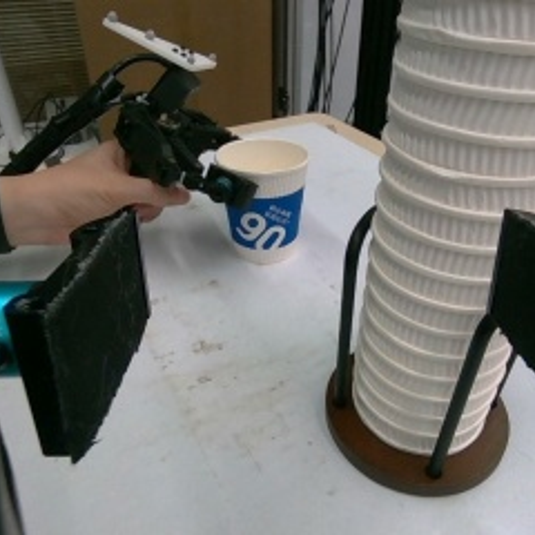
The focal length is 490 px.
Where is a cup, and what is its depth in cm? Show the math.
Pixel: (239, 154)
Opposite edges: (260, 139), (260, 261)
Apparent size = 261 − 139 = 122 px
Real size ≈ 10.9 cm
Distance from the camera = focal length × real size ÷ apparent size = 490 × 10.9 ÷ 122 = 43.8 cm
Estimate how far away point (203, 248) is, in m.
0.454
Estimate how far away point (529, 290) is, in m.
0.094
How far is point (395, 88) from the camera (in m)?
0.189
